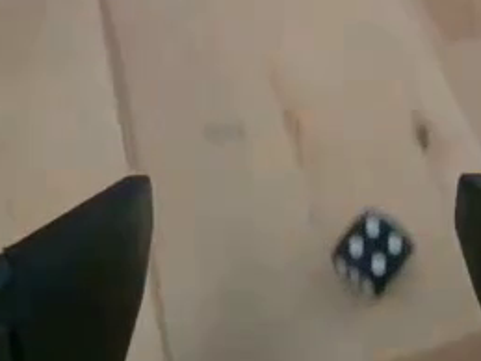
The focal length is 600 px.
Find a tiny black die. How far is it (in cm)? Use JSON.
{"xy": [372, 250], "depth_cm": 13.9}
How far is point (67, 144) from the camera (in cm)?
16.7
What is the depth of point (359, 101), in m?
0.167
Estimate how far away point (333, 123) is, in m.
0.164
